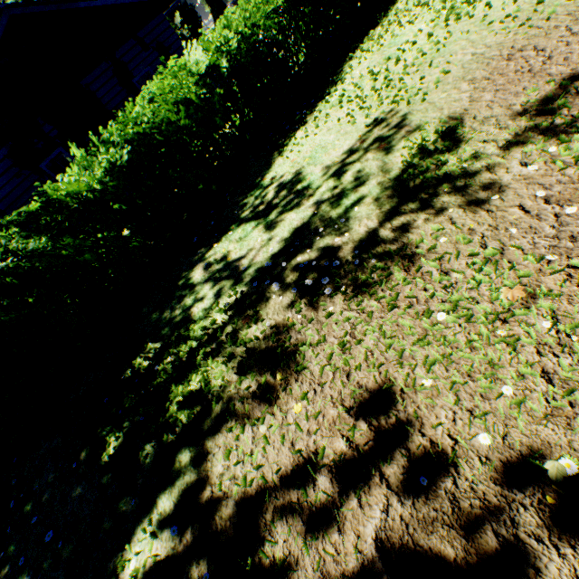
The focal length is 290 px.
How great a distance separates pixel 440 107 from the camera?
4.55m

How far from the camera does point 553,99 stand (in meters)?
3.50

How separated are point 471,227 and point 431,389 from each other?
1837 millimetres

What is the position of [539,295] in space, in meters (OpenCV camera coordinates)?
(2.06, 0.05, 2.38)

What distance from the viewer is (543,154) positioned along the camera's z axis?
3225 millimetres

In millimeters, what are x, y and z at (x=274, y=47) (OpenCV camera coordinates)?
(-386, -6250, 7477)

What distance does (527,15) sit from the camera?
480cm

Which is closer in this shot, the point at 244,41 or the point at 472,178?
the point at 472,178

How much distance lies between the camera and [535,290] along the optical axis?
8.00ft

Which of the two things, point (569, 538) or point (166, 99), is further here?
point (166, 99)

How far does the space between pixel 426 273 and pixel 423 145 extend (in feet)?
7.56

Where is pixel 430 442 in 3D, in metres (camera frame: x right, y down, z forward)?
(1.10, 1.20, 2.26)

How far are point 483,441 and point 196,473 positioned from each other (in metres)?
2.74

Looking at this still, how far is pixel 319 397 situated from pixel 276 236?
2.82 metres

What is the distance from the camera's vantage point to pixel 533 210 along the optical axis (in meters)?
2.91

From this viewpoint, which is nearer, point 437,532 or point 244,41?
point 437,532

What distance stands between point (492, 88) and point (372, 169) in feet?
6.45

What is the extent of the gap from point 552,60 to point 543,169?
2.14 metres

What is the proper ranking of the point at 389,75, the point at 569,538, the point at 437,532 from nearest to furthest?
the point at 569,538 → the point at 437,532 → the point at 389,75

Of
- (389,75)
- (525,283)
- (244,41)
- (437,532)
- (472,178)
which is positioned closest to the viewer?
(437,532)

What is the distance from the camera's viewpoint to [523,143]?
3.44m

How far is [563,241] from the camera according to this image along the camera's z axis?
2.58m

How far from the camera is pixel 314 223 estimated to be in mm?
4500
